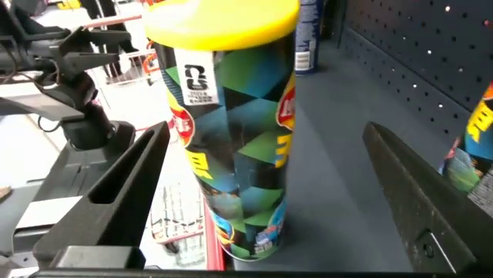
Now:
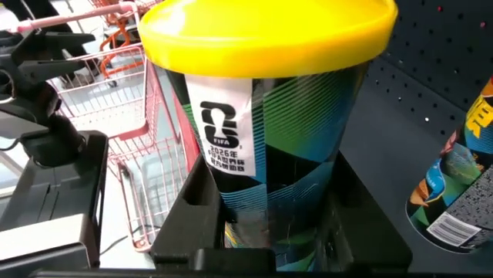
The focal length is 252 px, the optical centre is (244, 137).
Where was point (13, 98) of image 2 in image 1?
[57, 84]
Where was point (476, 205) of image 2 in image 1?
hidden
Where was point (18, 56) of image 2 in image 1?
[66, 48]
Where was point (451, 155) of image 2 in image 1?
[453, 160]
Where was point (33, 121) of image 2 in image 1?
[72, 107]
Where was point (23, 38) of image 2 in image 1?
[71, 33]
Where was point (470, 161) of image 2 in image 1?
[469, 166]
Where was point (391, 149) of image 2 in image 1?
hidden
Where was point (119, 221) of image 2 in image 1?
hidden
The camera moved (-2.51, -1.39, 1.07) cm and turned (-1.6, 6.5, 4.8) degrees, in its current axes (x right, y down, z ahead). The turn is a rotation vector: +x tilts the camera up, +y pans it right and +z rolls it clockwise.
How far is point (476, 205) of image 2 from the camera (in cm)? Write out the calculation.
Same point in image 1: hidden, so can't triangulate
Depth: about 18.4 cm
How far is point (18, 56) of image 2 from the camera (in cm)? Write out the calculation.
Same point in image 1: (66, 48)
Lens distortion: small
With the camera's turn undone = (66, 48) rotated by (1.6, -6.5, -4.8) degrees = (9, 49)
Disparity in x = 9 - 18 = -9 px, too small to triangulate
Depth: about 34.2 cm
